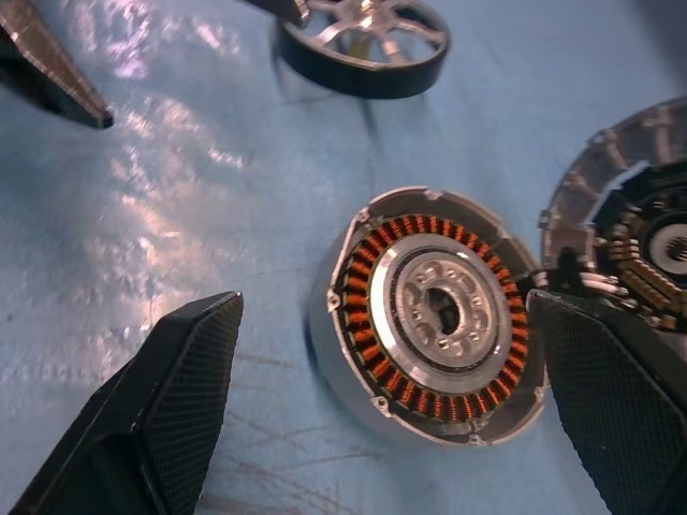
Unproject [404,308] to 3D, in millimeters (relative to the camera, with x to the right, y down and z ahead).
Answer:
(24, 18, 153)

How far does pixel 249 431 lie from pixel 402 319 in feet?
0.22

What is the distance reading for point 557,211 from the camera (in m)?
0.17

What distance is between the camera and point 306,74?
0.20 meters

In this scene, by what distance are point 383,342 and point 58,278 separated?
0.368ft

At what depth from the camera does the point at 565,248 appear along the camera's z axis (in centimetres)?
16.4

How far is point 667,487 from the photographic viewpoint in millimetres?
63

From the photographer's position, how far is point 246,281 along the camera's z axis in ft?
0.54

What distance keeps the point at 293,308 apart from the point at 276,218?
39 millimetres

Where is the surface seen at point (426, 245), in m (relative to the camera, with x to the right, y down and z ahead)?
(0.035, -0.005, 0.167)

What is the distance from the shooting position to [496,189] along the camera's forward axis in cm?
23.2

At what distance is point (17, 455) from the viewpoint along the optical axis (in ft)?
0.40

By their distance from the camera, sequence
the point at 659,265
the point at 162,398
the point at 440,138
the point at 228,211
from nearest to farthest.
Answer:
the point at 162,398, the point at 659,265, the point at 228,211, the point at 440,138

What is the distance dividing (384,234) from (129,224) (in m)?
0.10

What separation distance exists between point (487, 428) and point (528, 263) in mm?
70

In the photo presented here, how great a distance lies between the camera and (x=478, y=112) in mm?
249

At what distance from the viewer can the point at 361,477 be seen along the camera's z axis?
0.15 m

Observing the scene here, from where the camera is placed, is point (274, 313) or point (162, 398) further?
point (274, 313)

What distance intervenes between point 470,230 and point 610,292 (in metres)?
0.06

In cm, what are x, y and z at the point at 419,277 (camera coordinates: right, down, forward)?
(3.1, 0.7, 16.0)

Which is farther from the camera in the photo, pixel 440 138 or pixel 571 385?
pixel 440 138

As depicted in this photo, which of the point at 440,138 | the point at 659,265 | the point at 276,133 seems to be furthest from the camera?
the point at 440,138

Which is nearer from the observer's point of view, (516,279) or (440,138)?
(516,279)
